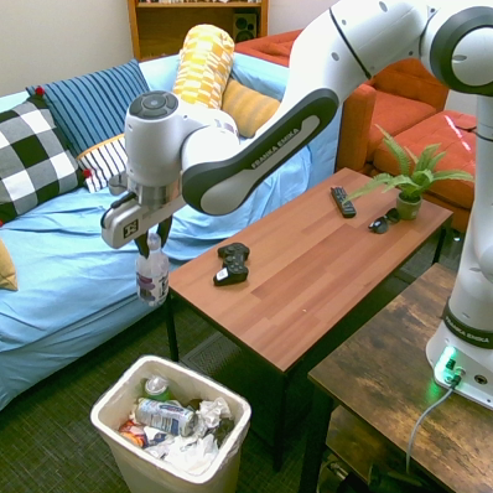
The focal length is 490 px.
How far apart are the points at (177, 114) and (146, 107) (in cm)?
4.5
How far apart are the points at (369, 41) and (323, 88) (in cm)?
8.2
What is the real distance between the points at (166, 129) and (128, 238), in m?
0.23
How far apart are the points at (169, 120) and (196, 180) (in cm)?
9.5
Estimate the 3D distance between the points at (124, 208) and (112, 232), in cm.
4.4
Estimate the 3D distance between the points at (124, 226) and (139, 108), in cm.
20.6
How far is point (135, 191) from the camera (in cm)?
79.9
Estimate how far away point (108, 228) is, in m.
0.81
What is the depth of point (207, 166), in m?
0.69
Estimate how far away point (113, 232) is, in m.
0.81
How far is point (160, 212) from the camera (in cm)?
87.5
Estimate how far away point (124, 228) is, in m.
0.82
